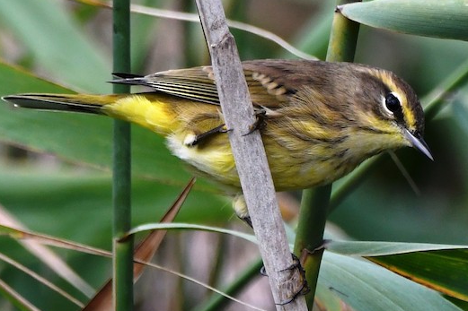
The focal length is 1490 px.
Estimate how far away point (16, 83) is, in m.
0.37
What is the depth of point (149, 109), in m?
0.44
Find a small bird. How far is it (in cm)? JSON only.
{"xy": [284, 111], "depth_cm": 44.2}
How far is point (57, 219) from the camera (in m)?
0.49
